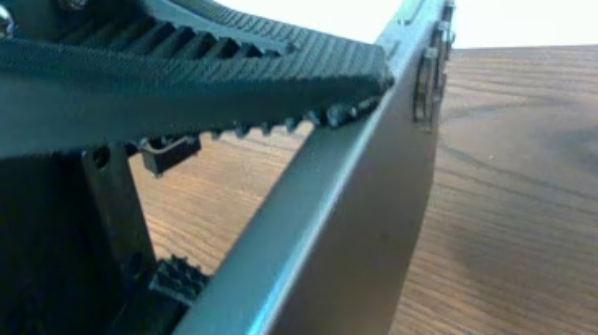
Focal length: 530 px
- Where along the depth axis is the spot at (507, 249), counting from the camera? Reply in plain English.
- Relative to the camera, the spot at (507, 249) sits at a depth of 33.8 centimetres.
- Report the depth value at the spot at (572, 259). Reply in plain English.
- Along the camera's viewing axis, the spot at (572, 259) is 31.3 centimetres out.
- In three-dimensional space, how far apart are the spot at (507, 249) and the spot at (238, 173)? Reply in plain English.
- The direct distance between the spot at (507, 249) and the spot at (238, 173) works out to 29.7 centimetres.
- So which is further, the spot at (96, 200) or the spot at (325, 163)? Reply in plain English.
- Between the spot at (96, 200) and the spot at (325, 163), the greater distance from the camera belongs to the spot at (96, 200).
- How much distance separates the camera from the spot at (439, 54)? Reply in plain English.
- The z-distance from the camera to the spot at (439, 54) is 12.0 centimetres.
